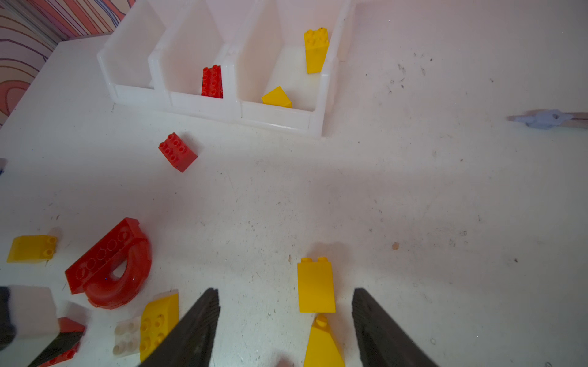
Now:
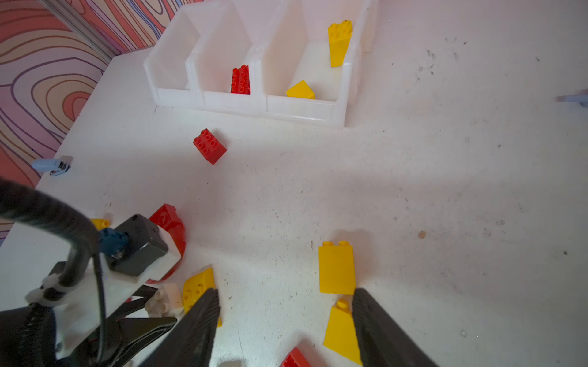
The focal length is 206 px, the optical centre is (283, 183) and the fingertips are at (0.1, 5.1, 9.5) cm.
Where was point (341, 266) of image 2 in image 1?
[320, 284]
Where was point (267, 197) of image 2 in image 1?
[243, 208]
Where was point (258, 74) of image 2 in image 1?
[231, 78]
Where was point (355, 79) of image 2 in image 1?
[332, 90]
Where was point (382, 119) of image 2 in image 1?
[357, 129]
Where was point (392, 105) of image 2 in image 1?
[367, 116]
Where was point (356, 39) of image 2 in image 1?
[333, 50]
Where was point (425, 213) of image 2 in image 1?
[398, 224]
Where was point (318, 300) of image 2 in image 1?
[297, 317]
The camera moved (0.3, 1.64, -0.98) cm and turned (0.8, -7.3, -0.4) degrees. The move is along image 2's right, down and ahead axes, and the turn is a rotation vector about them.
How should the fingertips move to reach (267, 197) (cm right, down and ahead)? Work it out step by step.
Match in image 1: (243, 208)
Lens distortion: small
With the camera's turn undone = (243, 208) rotated by (-0.8, 7.3, 0.4) degrees = (269, 210)
Shift in y = 210 - 197 = 13 px
Pixels from centre = 210 - 183 = 27 px
Depth = (focal length × move down - pixels from centre × move ahead) / shift = (206 × 1.64 - 27 × (-0.98)) / 13 = (337.84 - (-26.46)) / 13 = 364.3 / 13 = 28.0 cm
Right of the camera = (x - centre x) × depth / focal length = (267 - 283) × 28.0 / 206 = -2.2 cm
Down from the camera = (y - centre y) × depth / focal length = (197 - 183) × 28.0 / 206 = 1.9 cm
From the fingertips = (right, down, depth) - fingertips = (-2.2, 1.9, 28.0) - (0.1, 5.1, 9.5) = (-2.3, -3.2, 18.5) cm
Would the fingertips close on that exact spot? no
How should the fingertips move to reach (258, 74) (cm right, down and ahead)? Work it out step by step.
Match in image 1: (231, 78)
Lens distortion: small, but non-square pixels can throw off triangulation
Estimated depth ≈ 26.8 cm
Right of the camera ≈ -3.3 cm
Down from the camera ≈ -13.2 cm
From the fingertips = (right, down, depth) - fingertips = (-3.3, -13.2, 26.8) - (0.1, 5.1, 9.5) = (-3.4, -18.3, 17.3) cm
Would the fingertips close on that exact spot? no
